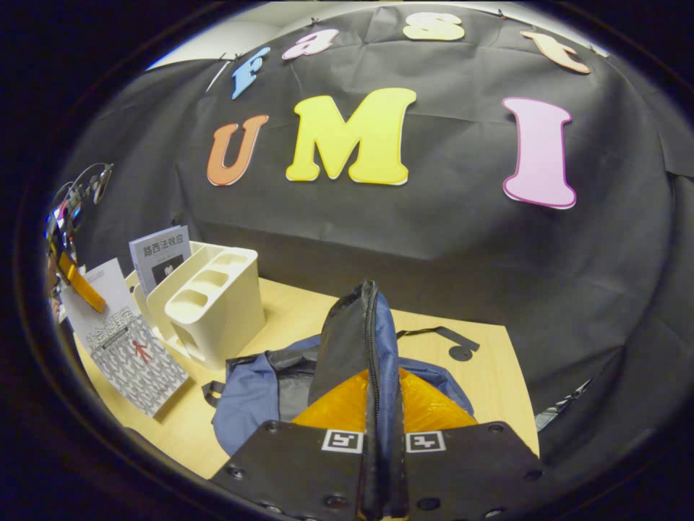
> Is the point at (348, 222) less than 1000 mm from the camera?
Yes
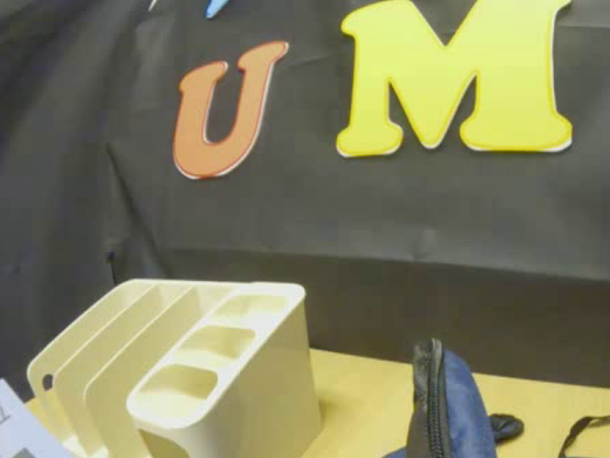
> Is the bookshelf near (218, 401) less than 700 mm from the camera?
Yes
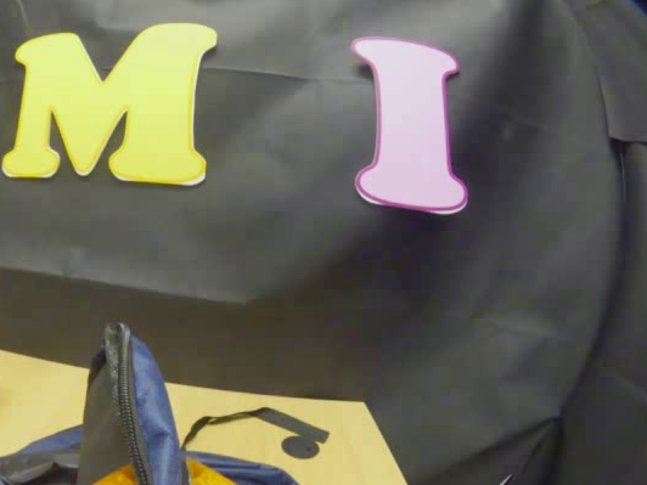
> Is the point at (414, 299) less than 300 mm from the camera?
No
